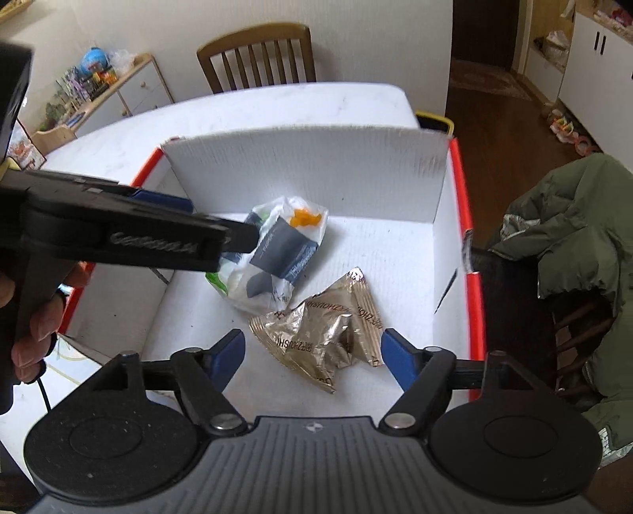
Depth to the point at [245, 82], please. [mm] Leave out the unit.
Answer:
1016
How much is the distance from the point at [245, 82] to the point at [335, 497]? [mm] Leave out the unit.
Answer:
1279
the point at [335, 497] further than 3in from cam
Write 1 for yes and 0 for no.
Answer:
0
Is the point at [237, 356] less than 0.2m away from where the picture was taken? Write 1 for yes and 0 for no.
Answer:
1
